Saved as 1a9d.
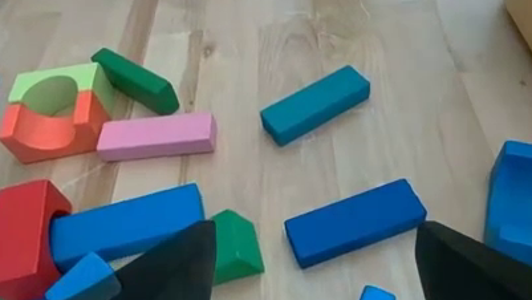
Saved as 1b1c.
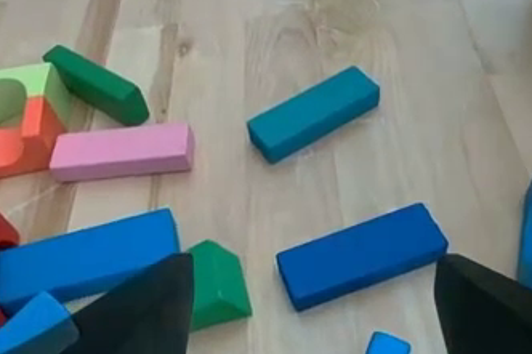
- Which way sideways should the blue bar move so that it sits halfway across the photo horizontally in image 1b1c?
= left
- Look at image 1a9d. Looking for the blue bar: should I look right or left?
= right
